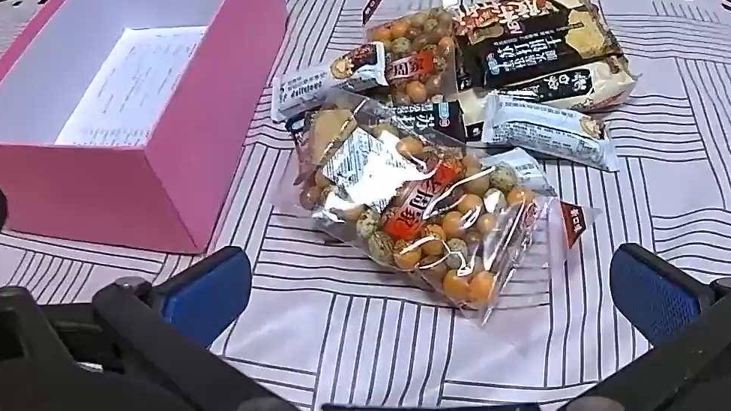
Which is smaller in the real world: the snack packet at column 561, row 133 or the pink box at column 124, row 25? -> snack packet
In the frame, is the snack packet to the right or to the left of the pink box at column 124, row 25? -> right
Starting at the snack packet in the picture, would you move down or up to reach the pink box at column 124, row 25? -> up
